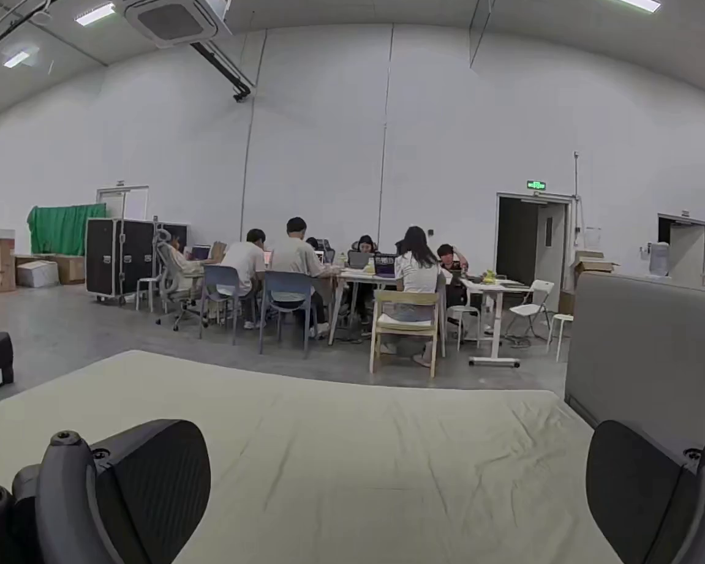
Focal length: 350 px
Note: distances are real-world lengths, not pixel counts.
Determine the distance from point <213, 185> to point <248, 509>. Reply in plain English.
The 3D distance between point <213, 185> and point <248, 509> comes to 675 centimetres.
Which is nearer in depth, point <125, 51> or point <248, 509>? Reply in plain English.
Out of point <125, 51> and point <248, 509>, closest to the camera is point <248, 509>.
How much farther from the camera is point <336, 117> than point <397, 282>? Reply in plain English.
Relative to point <397, 282>, point <336, 117> is further back by 290 centimetres.
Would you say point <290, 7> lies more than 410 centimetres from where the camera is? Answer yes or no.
Yes.
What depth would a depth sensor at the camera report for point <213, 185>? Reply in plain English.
By my estimate, point <213, 185> is 643 centimetres from the camera.
